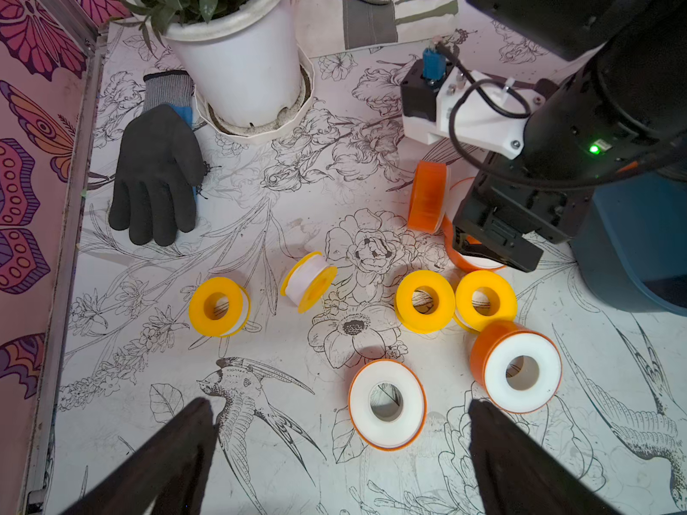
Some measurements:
Could you tell me how far to the left or right the sealing tape is from the fingers? Roughly is fine.
=> Measured sideways from the fingers, the position of the sealing tape is 0.06 meters to the right.
Does the TCP fall short of the white-faced roll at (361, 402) after 0.3 meters along its heading? Reply YES or NO.
=> NO
how far forward along the gripper's axis is the sealing tape relative to the finger tips
Roughly is fine.
=> The forward offset of the sealing tape from the gripper's fingertips along the gripper's pointing direction is 0.18 meters.
Do I correct left or right to get aligned with the white-faced roll?
=> With the gripper as reference, the white-faced roll sits to the right.
